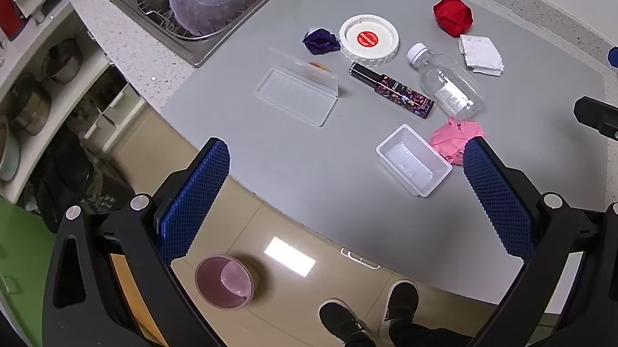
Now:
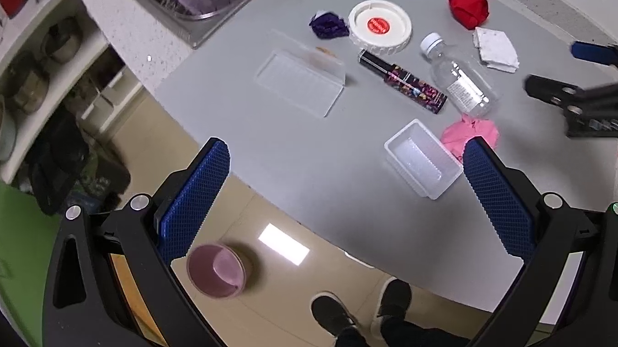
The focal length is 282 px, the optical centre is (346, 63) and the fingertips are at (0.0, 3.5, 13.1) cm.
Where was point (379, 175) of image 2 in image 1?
[374, 177]
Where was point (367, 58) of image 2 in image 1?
[357, 70]
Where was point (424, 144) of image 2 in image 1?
[414, 147]
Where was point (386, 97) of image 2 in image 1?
[377, 105]
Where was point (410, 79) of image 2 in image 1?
[399, 87]
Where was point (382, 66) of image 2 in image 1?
[372, 77]
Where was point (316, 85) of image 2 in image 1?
[312, 97]
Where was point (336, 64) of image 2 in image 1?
[329, 77]
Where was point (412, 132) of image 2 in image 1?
[402, 136]
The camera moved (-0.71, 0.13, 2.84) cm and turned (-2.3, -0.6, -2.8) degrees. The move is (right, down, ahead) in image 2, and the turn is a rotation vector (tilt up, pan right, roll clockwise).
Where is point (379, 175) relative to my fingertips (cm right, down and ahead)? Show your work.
Same point in image 1: (374, 177)
Lens distortion: too large to triangulate
Depth ≈ 29.5 cm
Right of the camera ≈ 3.7 cm
Down from the camera ≈ 12.5 cm
From the fingertips = (right, down, depth) - fingertips = (3.7, 12.5, 29.5) - (0.0, 3.5, 13.1) = (3.7, 9.0, 16.4) cm
Between the fingers? no
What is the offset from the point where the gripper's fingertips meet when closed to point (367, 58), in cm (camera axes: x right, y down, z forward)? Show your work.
Same point in image 1: (357, 70)
Lens distortion: small
With the camera's turn undone = (357, 70) rotated by (2.3, 0.6, 2.8) degrees = (360, 59)
Disparity in x = 360 - 367 = -7 px, too small to triangulate
Depth ≈ 36.4 cm
Right of the camera = (x - centre x) · depth / focal length = (367 - 346) · 36.4 / 282 = 2.7 cm
Down from the camera = (y - centre y) · depth / focal length = (58 - 63) · 36.4 / 282 = -0.6 cm
From the fingertips = (right, down, depth) - fingertips = (2.7, -0.6, 36.4) - (0.0, 3.5, 13.1) = (2.7, -4.1, 23.3) cm
Between the fingers? no
